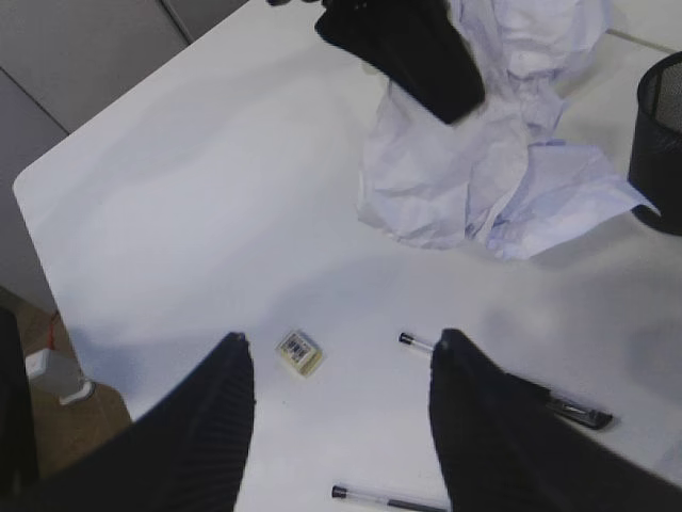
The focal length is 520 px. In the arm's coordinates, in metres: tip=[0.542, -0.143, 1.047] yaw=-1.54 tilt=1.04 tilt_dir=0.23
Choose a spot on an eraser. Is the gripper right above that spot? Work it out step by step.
Eraser: at (299, 351)
Going straight down, the gripper lands at: (464, 494)
Offset right in the image ≈ -0.118 m
Offset up in the image ≈ 0.112 m
Image right, in the arm's axes = (cos(yaw), sin(yaw)) = (cos(-1.54), sin(-1.54)) = (0.031, -1.000)
Image up, in the arm's axes = (-sin(yaw), cos(yaw)) = (1.000, 0.031)
Move = offset right · image right + offset up · image up = -0.118 · (0.031, -1.000) + 0.112 · (1.000, 0.031) = (0.108, 0.121) m
New position = tip + move = (0.542, -0.143) + (0.108, 0.121) = (0.650, -0.022) m
Length of the move = √(0.108² + 0.121²) = 0.162 m
Lined up (within 0.02 m)? 0.162 ≥ 0.02, so no
